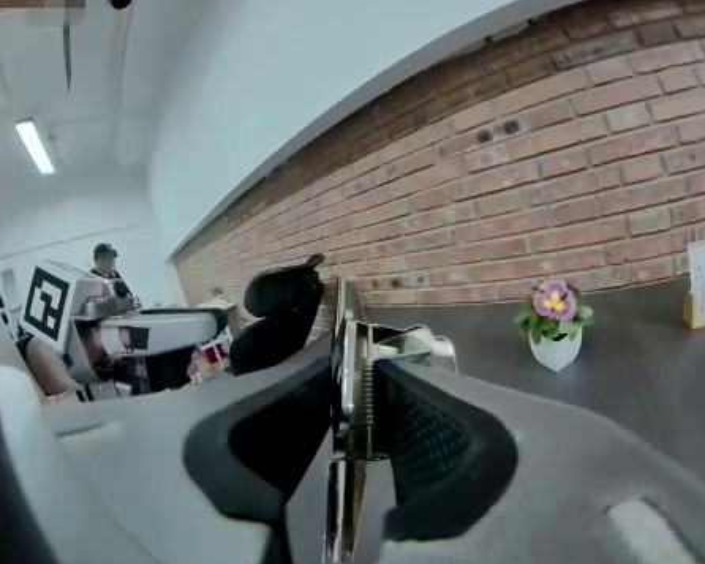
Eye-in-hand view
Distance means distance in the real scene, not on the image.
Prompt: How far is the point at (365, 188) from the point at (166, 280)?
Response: Around 390.3 centimetres

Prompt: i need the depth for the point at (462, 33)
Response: Around 32.7 centimetres

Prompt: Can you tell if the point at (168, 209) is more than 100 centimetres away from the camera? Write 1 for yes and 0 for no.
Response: 1

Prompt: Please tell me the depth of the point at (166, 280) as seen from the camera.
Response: Around 326.9 centimetres

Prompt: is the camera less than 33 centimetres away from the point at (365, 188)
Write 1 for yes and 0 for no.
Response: 0

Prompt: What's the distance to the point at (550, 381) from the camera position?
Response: Around 30.8 centimetres

